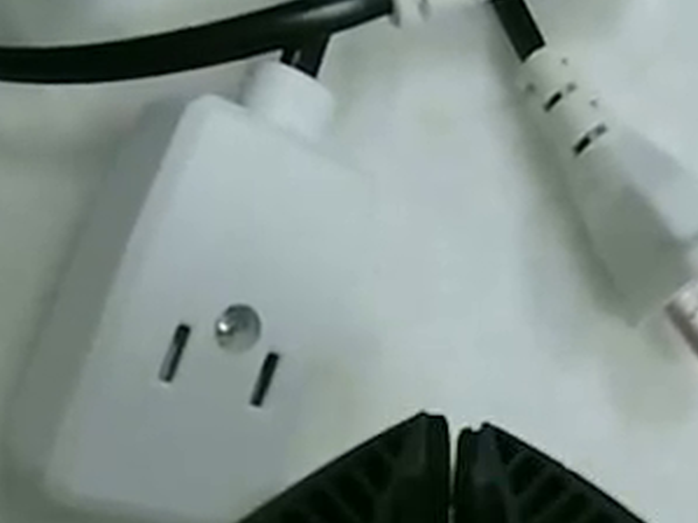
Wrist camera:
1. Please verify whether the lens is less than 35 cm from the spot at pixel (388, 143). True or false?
True.
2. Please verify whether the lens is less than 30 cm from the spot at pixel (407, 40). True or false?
True.
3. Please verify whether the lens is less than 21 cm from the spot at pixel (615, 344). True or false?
True.
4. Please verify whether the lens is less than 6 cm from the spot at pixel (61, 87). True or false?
False.
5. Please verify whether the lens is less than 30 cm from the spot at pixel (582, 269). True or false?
True.
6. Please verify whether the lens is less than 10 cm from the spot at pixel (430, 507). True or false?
False.
